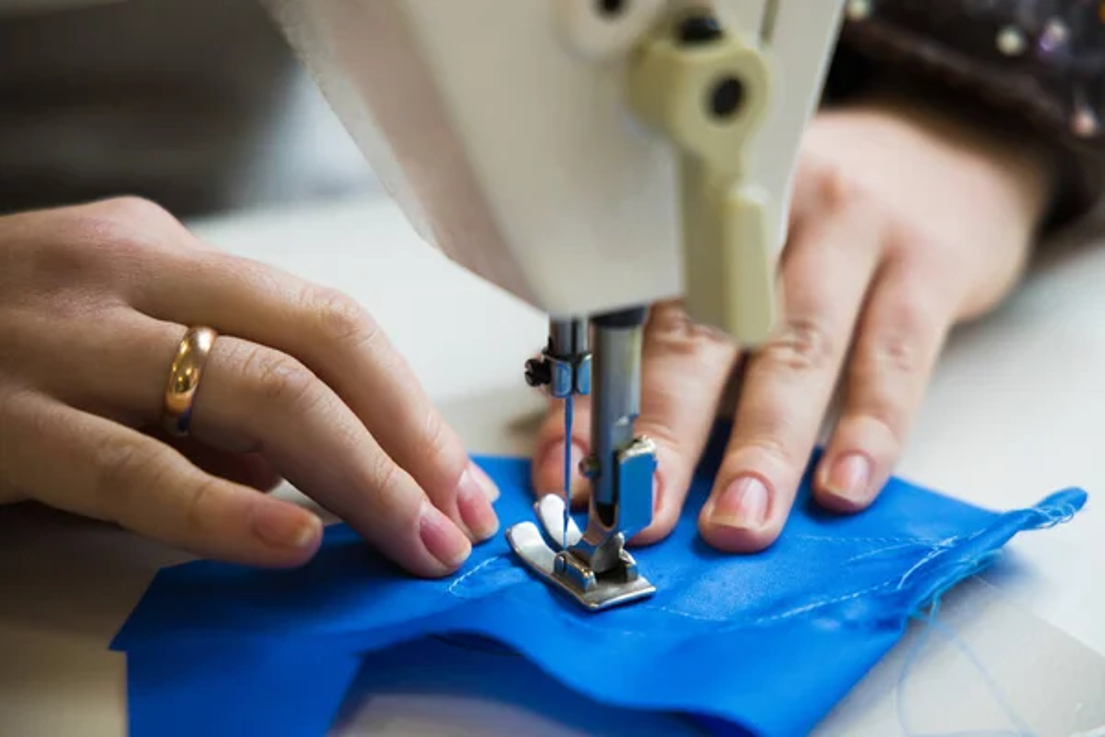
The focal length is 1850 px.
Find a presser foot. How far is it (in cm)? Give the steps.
Position in the image: (573, 564)
Endpoints: (518, 524), (638, 599)
Size in pixels = sqrt((638 - 518)**2 + (599 - 524)**2) = 142 px
True size ~ 2.6 cm
Depth = focal length * true size / size in pixels = 1850 * 2.6 / 142 = 33.9 cm
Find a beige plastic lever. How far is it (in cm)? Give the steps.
Position in the image: (713, 159)
Endpoints: (684, 19), (746, 343)
Size in pixels = sqrt((746 - 684)**2 + (343 - 19)**2) = 330 px
True size ~ 5.1 cm
Depth = focal length * true size / size in pixels = 1850 * 5.1 / 330 = 28.6 cm
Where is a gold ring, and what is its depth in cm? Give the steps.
Position in the image: (186, 376)
Endpoints: (172, 433), (201, 327)
Size in pixels = sqrt((201 - 172)**2 + (433 - 327)**2) = 110 px
True size ~ 2.1 cm
Depth = focal length * true size / size in pixels = 1850 * 2.1 / 110 = 35.3 cm
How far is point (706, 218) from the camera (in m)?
0.288
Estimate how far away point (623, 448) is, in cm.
33.3
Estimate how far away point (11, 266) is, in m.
0.362
